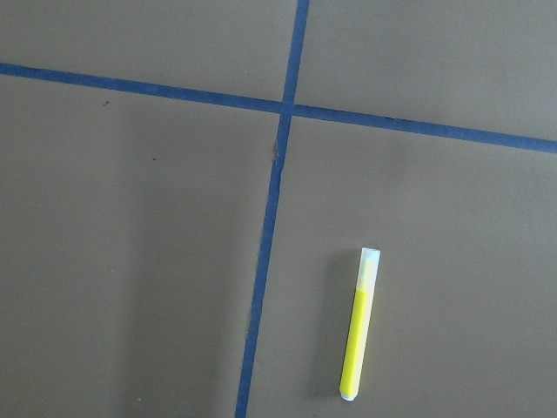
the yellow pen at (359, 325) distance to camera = 35.1 cm
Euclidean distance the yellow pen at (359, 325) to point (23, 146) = 34.0 cm
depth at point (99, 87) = 35.8 cm
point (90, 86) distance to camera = 35.8 cm
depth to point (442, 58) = 34.4 cm
